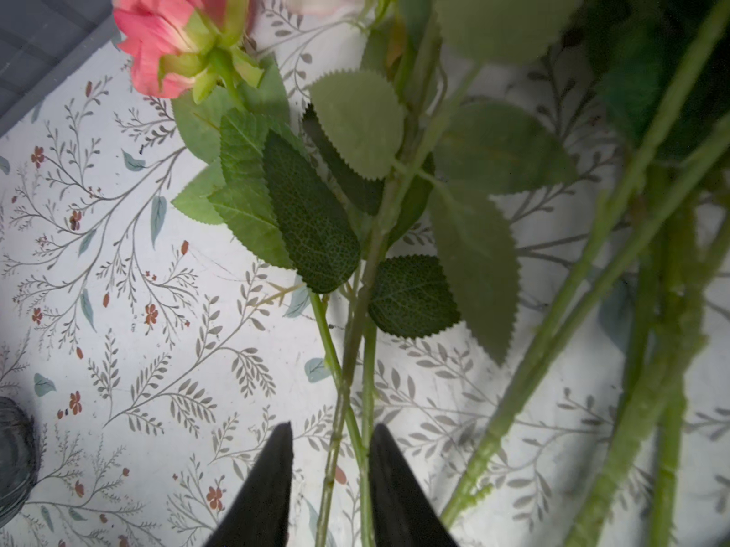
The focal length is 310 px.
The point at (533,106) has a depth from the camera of 4.9 inches.
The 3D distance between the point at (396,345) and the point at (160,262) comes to 6.2 inches.
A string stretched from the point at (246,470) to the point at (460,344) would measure 5.3 inches.
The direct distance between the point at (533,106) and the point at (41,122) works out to 13.8 inches.
